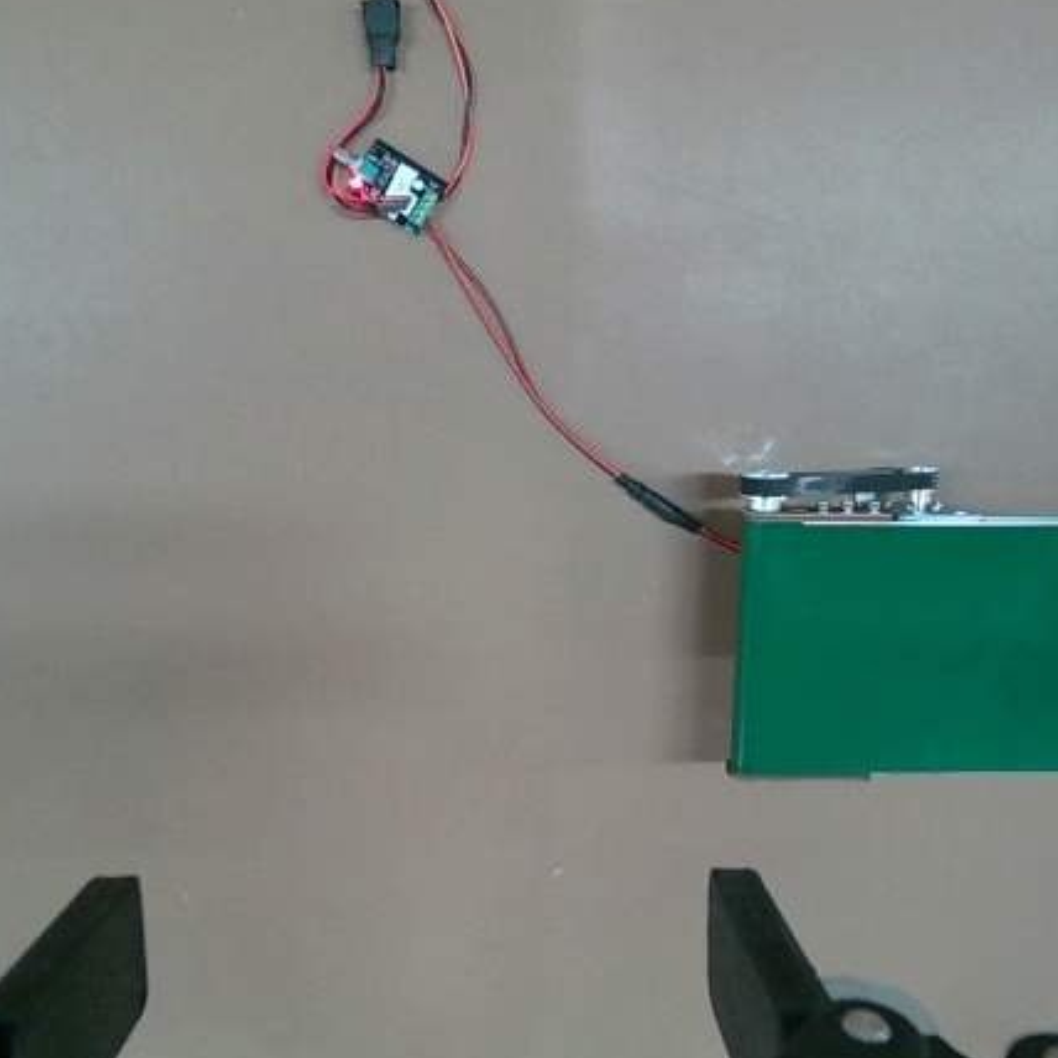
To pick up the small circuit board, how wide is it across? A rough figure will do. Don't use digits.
Three centimetres.

